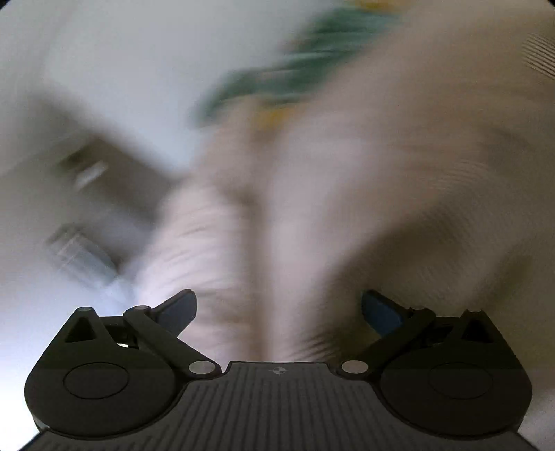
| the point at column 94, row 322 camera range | 6.9 centimeters |
